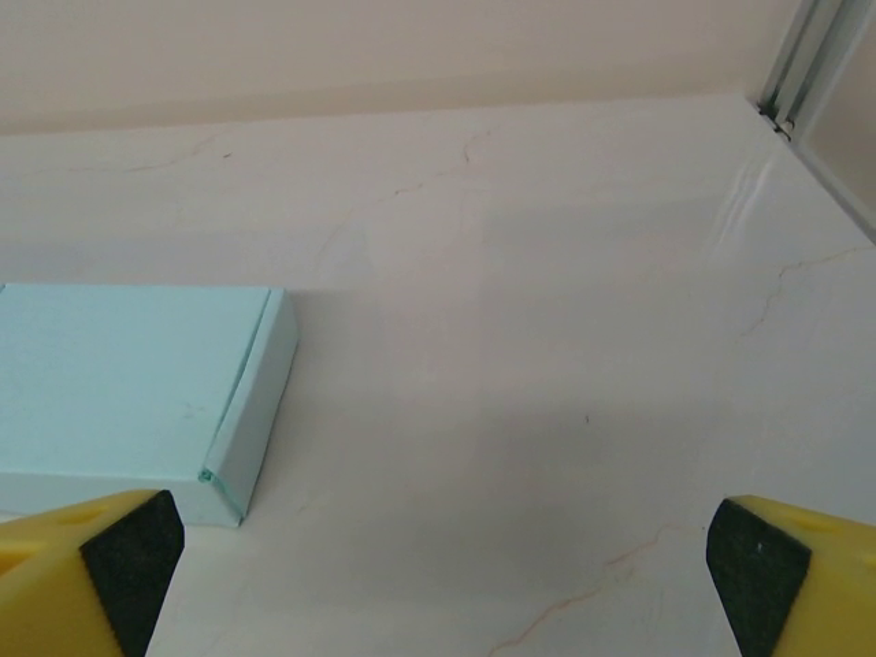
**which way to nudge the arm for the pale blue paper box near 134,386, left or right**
left

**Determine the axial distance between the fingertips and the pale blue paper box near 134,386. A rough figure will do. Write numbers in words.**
one hundred twenty-two millimetres

